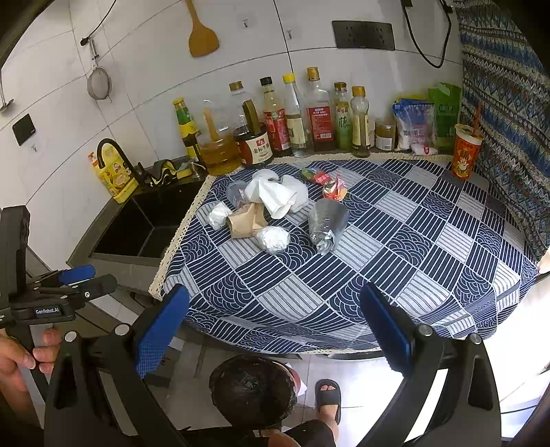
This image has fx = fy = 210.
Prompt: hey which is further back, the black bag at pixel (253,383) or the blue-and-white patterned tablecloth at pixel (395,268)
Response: the black bag

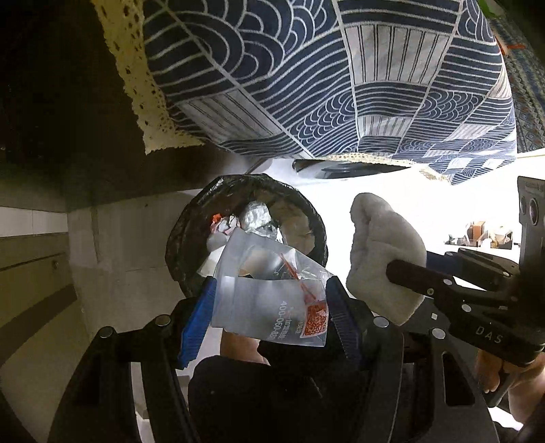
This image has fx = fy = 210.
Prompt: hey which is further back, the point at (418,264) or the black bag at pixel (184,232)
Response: the black bag at pixel (184,232)

